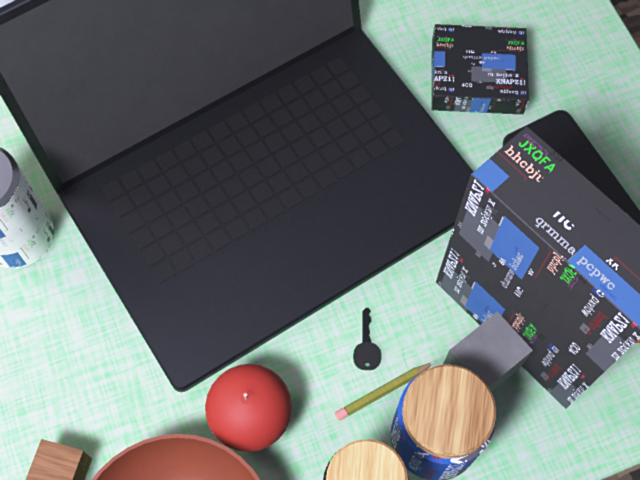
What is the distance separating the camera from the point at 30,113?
32.06 inches

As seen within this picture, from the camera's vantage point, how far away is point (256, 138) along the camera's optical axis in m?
0.92

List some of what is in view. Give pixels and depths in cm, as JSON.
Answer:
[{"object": "block", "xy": [491, 351], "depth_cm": 79.2}, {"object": "jar", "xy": [443, 422], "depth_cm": 72.5}]

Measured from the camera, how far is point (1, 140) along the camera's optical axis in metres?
0.93

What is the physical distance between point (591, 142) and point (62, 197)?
500mm

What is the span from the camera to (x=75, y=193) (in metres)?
0.90

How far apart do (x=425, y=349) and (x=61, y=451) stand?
1.037 ft

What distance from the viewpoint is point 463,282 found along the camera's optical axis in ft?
2.70

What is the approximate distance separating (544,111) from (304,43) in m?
0.24

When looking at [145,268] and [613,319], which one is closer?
[613,319]

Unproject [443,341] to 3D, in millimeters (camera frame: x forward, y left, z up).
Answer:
(857, -108, -89)

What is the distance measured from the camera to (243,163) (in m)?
0.91

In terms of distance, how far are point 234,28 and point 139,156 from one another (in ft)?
0.49

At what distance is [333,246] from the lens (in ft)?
2.88

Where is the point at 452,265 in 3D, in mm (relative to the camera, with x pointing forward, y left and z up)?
(818, -111, -21)

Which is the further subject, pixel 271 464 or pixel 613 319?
pixel 271 464

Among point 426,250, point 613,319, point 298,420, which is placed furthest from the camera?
point 426,250

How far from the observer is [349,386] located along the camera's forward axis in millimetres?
841
